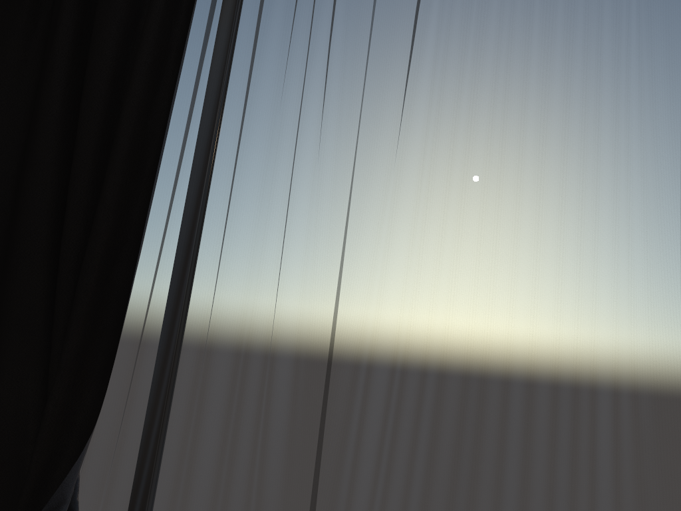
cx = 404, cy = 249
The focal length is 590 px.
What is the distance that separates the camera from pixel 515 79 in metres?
2.06

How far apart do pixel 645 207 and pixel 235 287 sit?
1.42m

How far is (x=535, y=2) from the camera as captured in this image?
2.13 metres

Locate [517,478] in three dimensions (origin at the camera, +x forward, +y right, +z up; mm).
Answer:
(1732, 332, -676)

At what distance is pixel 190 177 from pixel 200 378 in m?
0.76

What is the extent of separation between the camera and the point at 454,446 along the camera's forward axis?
183cm

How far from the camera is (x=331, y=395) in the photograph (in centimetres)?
194

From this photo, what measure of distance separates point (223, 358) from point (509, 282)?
3.37ft

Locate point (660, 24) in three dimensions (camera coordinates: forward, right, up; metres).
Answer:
(1.97, 0.86, 0.76)

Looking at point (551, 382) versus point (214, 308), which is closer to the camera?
point (551, 382)

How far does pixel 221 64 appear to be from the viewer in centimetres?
237

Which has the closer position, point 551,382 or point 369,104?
point 551,382

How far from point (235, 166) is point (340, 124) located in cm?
42

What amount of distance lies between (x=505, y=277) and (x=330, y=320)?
608 mm

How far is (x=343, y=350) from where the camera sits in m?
1.97

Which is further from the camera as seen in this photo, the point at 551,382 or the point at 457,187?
the point at 457,187

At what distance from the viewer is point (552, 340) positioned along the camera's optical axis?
6.06 ft

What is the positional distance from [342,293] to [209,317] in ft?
1.74

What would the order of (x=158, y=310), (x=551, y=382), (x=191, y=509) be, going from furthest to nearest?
(x=158, y=310), (x=191, y=509), (x=551, y=382)

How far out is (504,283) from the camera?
6.28 feet

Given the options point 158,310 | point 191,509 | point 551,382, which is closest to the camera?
point 551,382

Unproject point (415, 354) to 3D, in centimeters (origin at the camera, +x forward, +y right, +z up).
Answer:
(191, 3, -34)

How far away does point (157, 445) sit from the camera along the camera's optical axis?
2024mm
